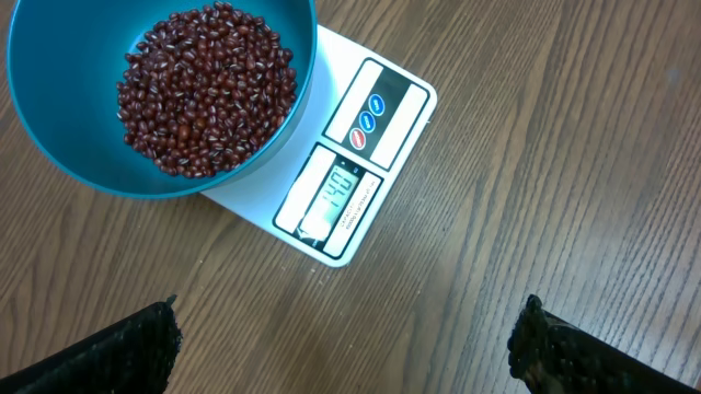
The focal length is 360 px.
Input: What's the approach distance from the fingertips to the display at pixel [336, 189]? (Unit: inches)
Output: 6.3
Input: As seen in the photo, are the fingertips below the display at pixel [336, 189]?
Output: yes
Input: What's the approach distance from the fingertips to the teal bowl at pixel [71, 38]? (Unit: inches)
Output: 6.4
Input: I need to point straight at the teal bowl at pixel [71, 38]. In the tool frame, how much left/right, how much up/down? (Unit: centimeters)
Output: 17.0 to the left, 6.5 up
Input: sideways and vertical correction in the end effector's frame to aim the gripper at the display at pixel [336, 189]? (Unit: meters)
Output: 0.011 to the left, 0.034 down
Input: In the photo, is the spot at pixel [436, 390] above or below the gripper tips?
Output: below
